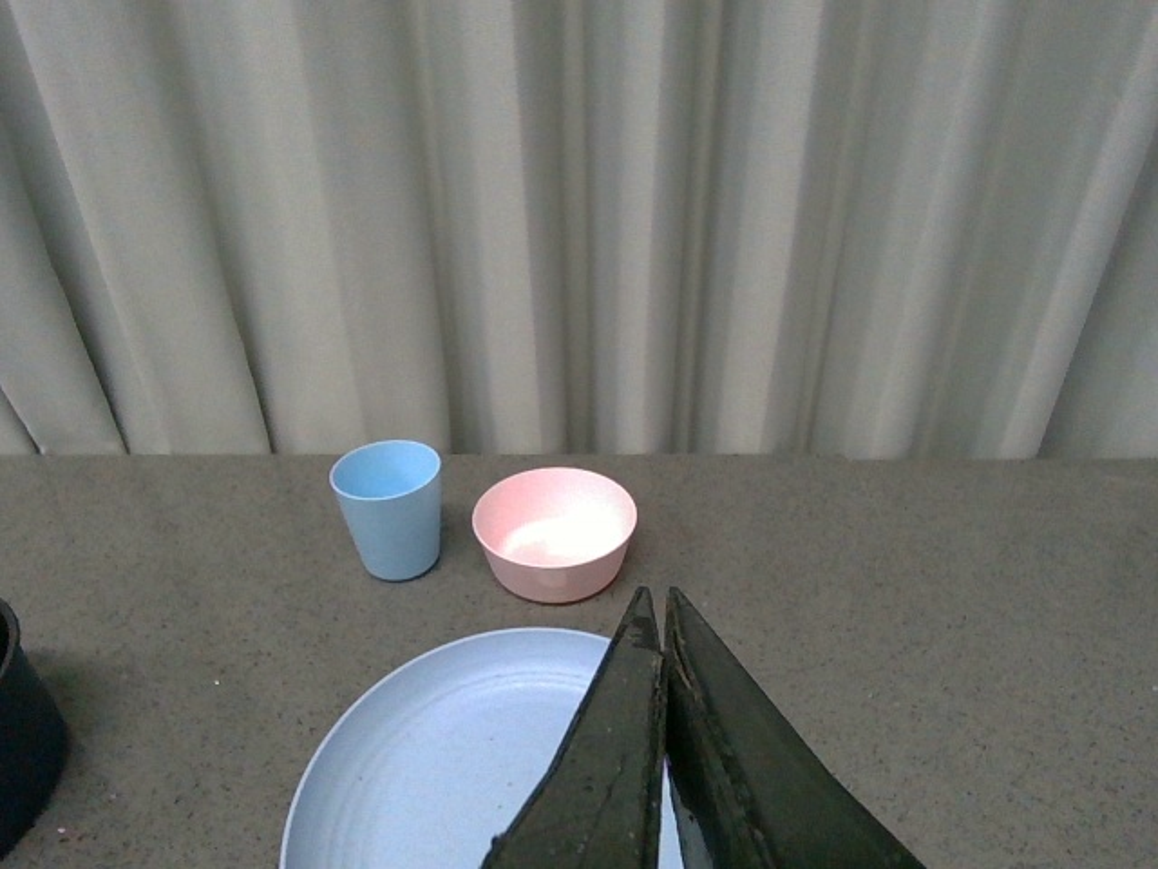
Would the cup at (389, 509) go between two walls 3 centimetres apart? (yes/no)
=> no
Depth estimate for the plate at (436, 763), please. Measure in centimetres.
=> 39 centimetres
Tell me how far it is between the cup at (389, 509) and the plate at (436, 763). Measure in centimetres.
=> 17 centimetres
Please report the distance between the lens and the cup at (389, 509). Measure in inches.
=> 19 inches
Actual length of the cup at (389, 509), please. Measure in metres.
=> 0.10 metres
